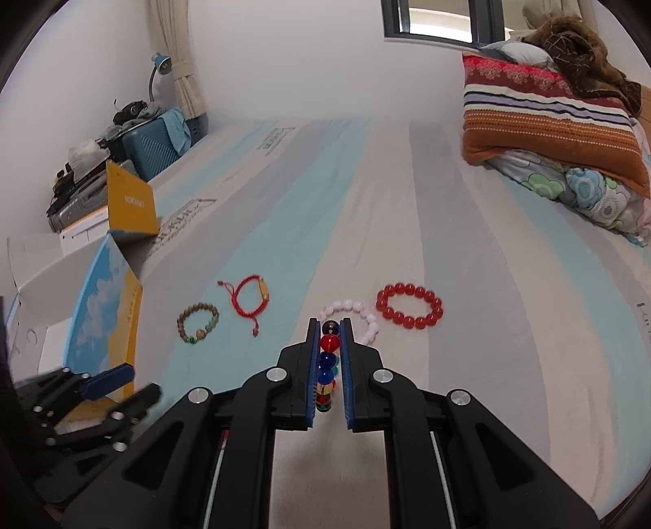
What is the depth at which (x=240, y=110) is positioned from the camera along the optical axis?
1058 millimetres

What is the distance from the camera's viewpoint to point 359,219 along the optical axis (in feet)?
1.470

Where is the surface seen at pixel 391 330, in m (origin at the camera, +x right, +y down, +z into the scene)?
(0.065, 0.073, 0.266)

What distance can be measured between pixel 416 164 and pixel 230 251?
554 millimetres

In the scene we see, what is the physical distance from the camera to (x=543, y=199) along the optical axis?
1.700ft

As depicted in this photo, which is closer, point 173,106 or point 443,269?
point 443,269

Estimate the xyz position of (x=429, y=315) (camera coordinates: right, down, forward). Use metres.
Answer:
(0.110, 0.058, 0.268)

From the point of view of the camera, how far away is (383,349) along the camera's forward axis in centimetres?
24.9

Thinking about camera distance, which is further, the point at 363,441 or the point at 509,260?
the point at 509,260

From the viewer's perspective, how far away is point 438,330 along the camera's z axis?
26.0 cm

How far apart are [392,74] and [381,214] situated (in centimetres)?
84.3

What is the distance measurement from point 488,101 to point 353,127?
0.548 metres

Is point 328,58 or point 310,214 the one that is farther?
point 328,58

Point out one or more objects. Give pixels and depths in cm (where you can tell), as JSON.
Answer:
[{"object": "striped bed sheet", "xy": [468, 244], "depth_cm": 37.4}, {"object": "multicoloured bead bracelet", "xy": [328, 368]}]

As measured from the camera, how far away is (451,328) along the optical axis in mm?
260

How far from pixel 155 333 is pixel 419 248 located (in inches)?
16.16

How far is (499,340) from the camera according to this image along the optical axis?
0.237 m

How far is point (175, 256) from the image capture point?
0.399 metres
